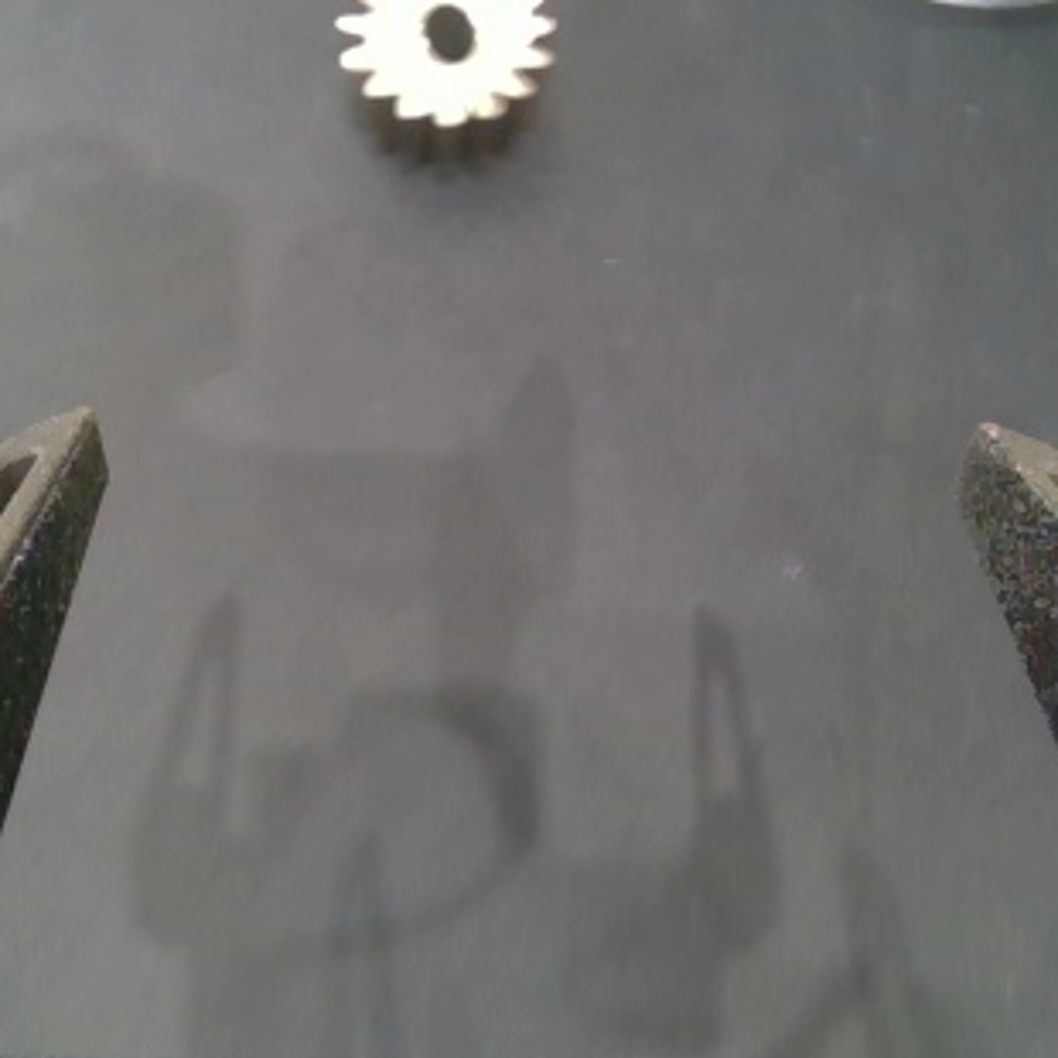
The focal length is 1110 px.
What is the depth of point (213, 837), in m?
0.232
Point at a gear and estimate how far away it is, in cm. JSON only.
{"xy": [452, 25], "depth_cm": 24.2}
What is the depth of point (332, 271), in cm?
25.4
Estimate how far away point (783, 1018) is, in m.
0.234
